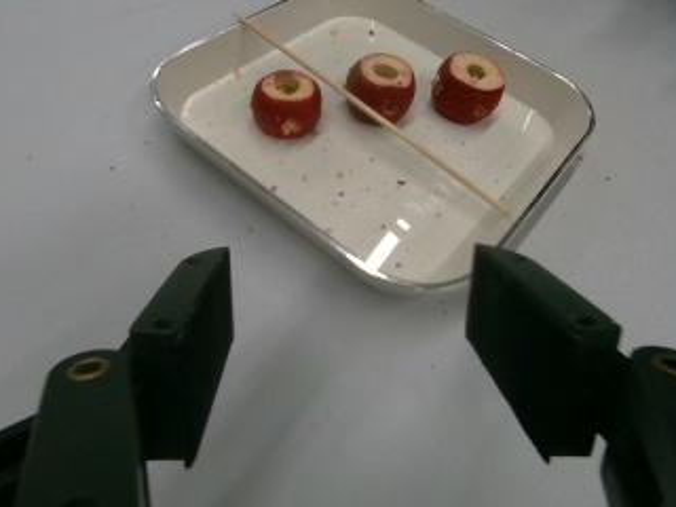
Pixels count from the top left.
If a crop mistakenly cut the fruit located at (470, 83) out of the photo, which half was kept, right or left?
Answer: left
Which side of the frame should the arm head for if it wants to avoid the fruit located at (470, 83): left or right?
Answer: left
